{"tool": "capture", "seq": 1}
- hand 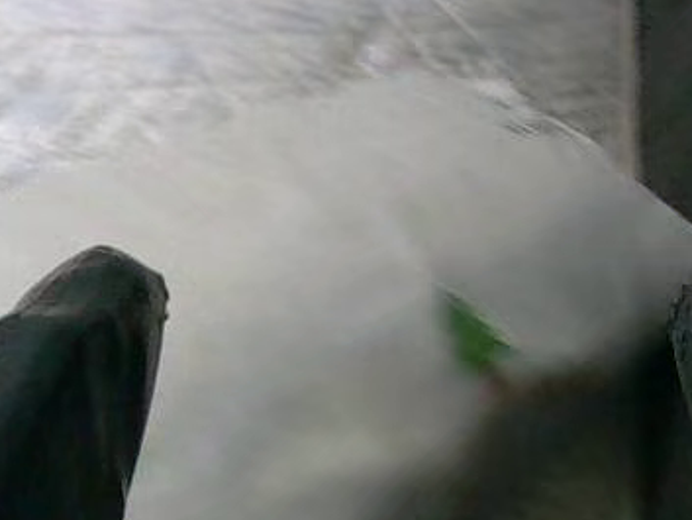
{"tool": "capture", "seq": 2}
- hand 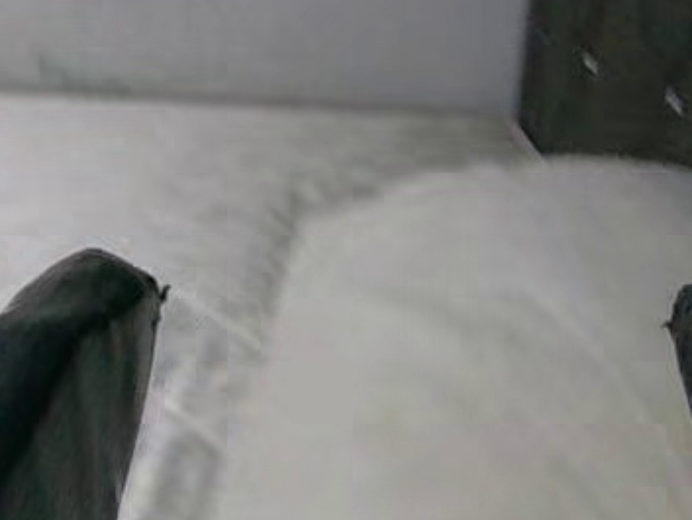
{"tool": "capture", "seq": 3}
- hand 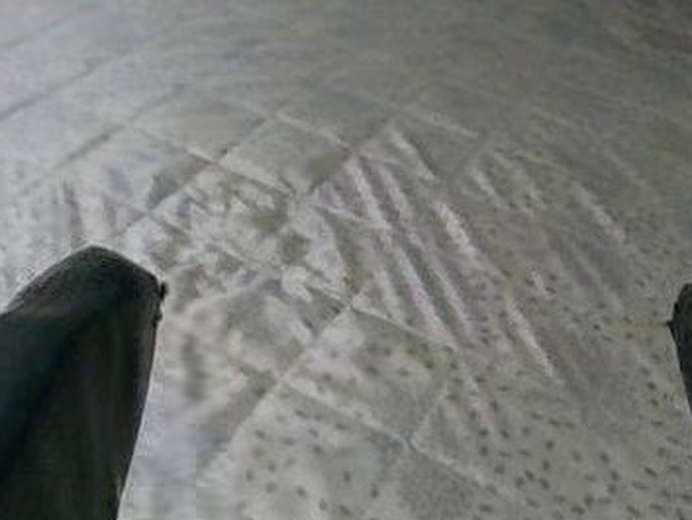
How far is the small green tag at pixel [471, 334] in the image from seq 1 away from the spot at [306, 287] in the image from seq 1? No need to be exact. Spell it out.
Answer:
eighty-six millimetres
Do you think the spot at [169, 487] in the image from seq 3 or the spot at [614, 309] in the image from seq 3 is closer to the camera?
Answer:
the spot at [169, 487] in the image from seq 3
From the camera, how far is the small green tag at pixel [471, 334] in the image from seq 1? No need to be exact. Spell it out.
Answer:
three hundred ninety-nine millimetres
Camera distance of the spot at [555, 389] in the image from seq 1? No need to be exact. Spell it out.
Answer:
four hundred thirty millimetres
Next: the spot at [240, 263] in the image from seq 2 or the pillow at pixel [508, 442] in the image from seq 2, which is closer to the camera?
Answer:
the pillow at pixel [508, 442] in the image from seq 2
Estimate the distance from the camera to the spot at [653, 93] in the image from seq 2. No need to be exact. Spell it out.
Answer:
six hundred ninety-six millimetres
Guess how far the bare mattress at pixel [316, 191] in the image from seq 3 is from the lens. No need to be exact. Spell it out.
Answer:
six hundred ninety-eight millimetres
